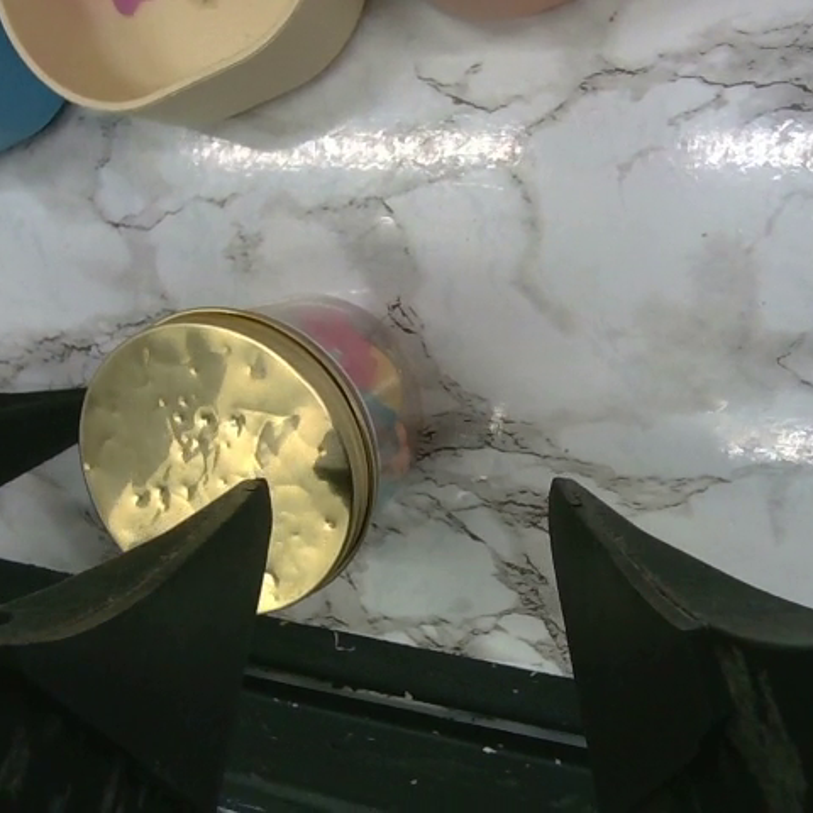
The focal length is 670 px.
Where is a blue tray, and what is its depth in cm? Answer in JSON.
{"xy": [2, 105], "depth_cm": 20.6}
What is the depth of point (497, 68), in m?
0.196
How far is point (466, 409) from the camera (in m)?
0.223
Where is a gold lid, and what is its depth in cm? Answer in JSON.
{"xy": [210, 402], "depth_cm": 17.0}
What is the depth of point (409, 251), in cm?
21.6
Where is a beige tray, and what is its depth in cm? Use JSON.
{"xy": [183, 60], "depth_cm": 21.4}
